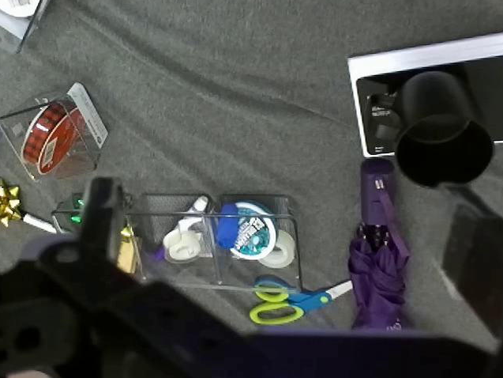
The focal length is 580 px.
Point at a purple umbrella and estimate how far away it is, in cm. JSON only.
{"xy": [379, 251], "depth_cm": 72.3}
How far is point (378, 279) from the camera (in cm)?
74.7
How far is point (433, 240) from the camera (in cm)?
73.7
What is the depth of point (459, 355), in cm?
9.1
